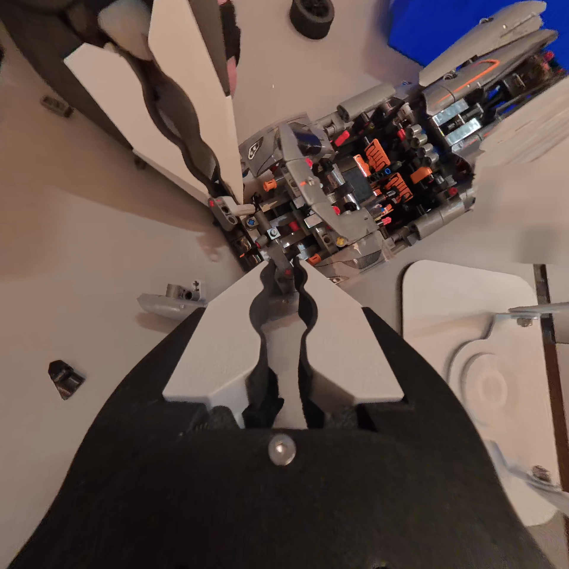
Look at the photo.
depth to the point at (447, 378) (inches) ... 8.3
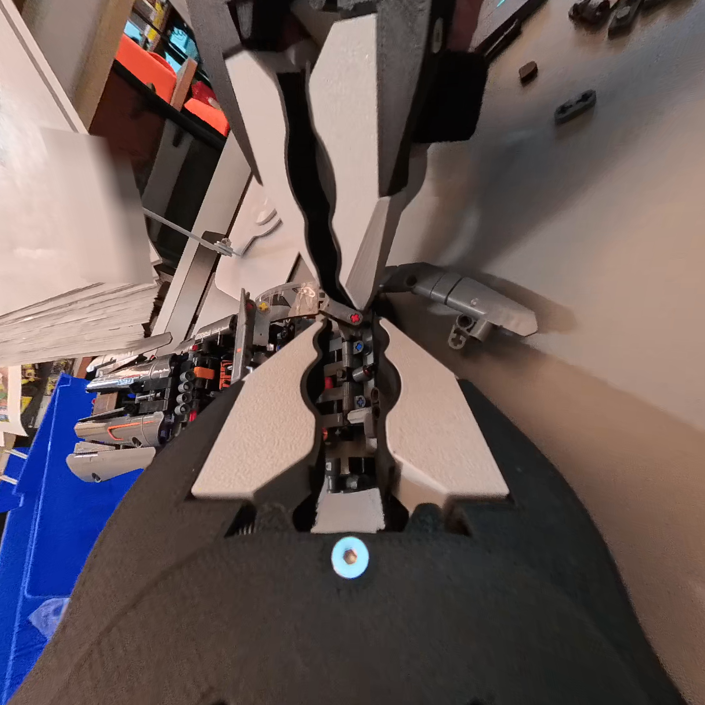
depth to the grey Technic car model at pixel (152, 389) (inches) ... 8.7
